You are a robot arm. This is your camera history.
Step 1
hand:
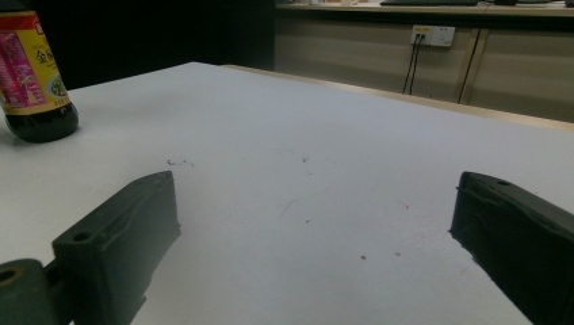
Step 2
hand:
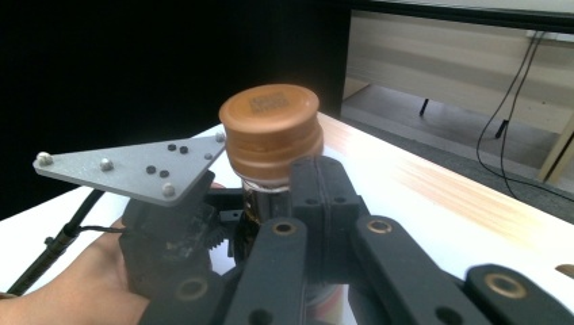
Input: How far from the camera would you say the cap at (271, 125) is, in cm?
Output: 9.8 centimetres
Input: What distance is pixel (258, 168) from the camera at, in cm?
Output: 11.0 centimetres
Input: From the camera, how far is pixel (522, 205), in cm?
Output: 38.5 centimetres
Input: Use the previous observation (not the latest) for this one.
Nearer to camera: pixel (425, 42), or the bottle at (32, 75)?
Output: the bottle at (32, 75)
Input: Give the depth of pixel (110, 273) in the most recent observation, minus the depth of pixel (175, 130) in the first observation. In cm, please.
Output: -18.5 centimetres
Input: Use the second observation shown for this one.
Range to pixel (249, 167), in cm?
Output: 11.1 centimetres
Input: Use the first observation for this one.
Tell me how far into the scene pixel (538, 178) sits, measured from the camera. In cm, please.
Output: 25.4 centimetres
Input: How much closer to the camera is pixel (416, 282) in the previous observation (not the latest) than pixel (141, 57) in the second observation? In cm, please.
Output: 68.1 centimetres
